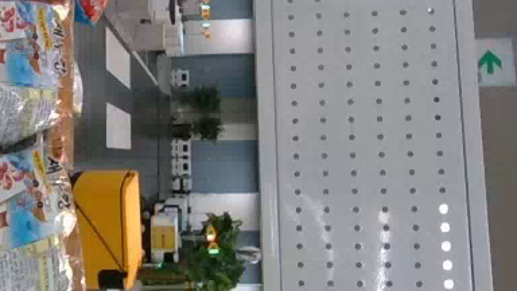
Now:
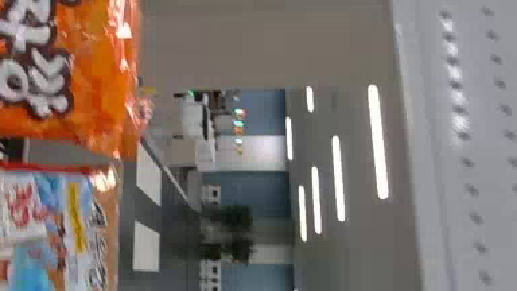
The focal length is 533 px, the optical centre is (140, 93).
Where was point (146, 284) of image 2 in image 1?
[119, 161]
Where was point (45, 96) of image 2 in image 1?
out of view
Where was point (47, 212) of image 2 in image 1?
[25, 24]
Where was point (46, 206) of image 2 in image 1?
[24, 20]
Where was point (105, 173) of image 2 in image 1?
[62, 4]
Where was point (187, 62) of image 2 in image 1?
out of view
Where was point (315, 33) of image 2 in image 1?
out of view
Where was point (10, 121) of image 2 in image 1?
out of view
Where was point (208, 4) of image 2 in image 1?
out of view
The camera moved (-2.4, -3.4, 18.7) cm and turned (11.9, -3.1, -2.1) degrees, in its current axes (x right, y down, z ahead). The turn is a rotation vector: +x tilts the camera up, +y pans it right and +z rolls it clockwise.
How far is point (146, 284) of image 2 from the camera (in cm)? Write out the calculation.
In image 1: (119, 161)
Lens distortion: small
With the camera's turn undone = (119, 161) rotated by (-11.9, 3.1, 2.1) degrees = (143, 278)
Parallax in y = 278 - 284 = -6 px, too small to triangulate
Estimated depth ≈ 634.7 cm
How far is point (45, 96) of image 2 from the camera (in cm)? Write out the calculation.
In image 1: out of view, so can't triangulate
Estimated depth ≈ 32.3 cm
